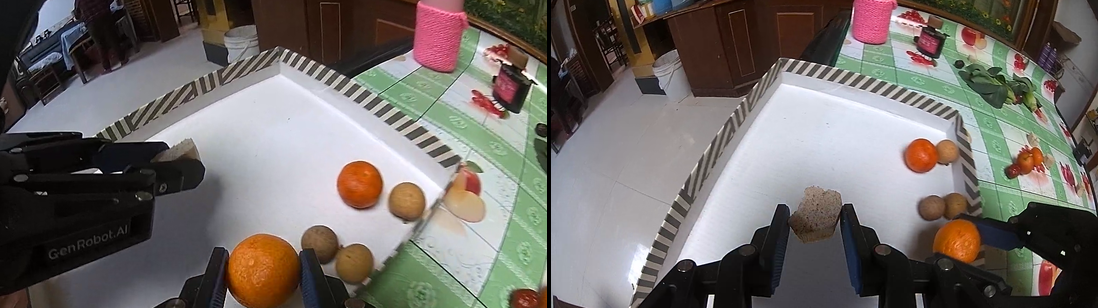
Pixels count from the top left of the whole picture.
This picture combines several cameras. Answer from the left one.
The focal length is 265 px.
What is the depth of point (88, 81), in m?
2.678
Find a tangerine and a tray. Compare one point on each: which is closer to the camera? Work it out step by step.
Tangerine: pixel (360, 184), depth ~ 16.7 cm
Tray: pixel (357, 91), depth ~ 21.8 cm
Comparison: 16.7 < 21.8
Answer: tangerine
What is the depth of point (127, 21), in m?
2.752
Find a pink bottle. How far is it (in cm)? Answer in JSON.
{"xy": [440, 33], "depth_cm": 26.6}
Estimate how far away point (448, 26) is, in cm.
25.0
